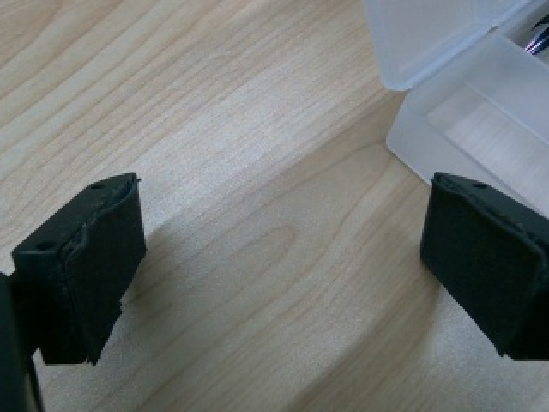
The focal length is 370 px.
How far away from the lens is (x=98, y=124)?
11.6 cm

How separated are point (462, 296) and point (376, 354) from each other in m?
0.03

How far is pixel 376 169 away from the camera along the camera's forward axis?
0.379 feet

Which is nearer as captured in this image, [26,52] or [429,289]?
[429,289]

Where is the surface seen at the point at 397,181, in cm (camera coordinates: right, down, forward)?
(3.7, -0.8, 11.4)

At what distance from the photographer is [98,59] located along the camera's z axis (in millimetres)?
127

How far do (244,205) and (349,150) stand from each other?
3.8cm

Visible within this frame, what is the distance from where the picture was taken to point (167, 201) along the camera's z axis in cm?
10.7

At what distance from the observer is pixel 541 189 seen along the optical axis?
0.373ft

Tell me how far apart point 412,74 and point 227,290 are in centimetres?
7.6

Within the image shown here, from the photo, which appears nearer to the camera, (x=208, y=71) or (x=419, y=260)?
(x=419, y=260)

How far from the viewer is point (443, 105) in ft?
0.41

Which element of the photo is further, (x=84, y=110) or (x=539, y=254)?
(x=84, y=110)

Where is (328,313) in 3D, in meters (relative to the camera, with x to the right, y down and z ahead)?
(0.014, 0.028, 0.097)

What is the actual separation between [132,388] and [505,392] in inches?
3.49

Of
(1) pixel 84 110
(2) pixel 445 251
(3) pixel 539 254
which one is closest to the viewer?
(3) pixel 539 254

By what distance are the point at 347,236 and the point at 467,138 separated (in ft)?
0.17

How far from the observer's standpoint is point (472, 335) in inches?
3.78

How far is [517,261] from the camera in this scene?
0.214 ft

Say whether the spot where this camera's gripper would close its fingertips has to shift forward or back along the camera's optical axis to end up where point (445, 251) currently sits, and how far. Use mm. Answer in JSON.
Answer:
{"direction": "back", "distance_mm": 27}

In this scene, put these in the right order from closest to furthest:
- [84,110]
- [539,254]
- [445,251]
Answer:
[539,254] → [445,251] → [84,110]

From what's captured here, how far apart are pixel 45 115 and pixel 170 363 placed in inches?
3.45

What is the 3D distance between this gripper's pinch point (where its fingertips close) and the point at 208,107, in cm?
4.8

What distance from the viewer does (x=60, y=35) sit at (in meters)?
0.13

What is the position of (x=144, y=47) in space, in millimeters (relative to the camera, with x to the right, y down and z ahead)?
(-47, -57, 131)

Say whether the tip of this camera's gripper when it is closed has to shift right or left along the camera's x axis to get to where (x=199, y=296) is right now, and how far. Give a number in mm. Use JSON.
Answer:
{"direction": "left", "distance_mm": 25}

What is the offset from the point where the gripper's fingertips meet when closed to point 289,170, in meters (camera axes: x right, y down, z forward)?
(-0.001, -0.017, 0.001)
